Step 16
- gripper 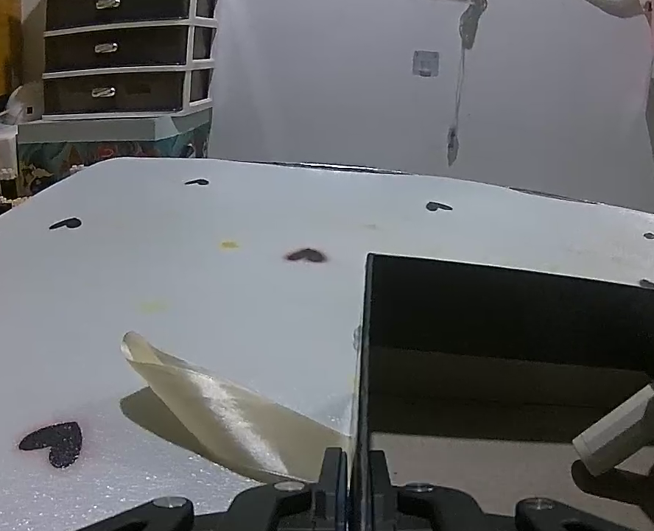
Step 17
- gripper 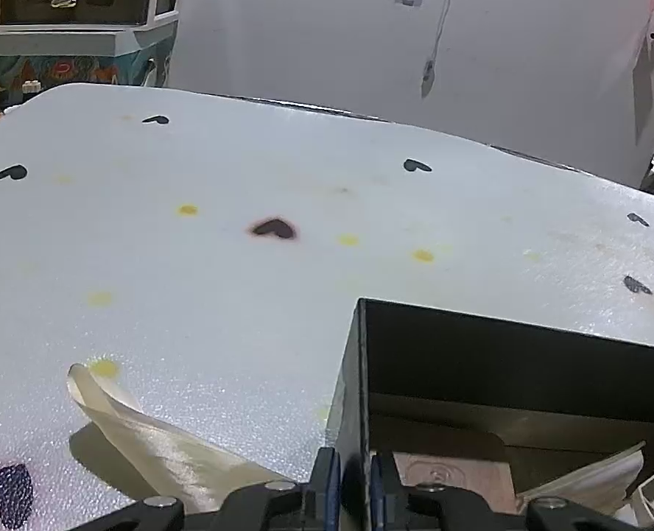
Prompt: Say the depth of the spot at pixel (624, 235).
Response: About 48.6 cm from the camera.

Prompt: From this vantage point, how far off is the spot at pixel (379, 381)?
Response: Its depth is about 21.1 cm.

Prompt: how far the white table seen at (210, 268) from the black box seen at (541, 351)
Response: Close to 19.0 cm.

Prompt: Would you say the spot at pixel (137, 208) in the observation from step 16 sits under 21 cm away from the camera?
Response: No.

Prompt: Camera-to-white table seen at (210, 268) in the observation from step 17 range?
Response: I'd estimate 31.4 cm.

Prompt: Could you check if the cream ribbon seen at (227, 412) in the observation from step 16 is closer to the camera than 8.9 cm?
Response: No.

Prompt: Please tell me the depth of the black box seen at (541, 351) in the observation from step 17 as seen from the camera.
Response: 20.2 cm, roughly.

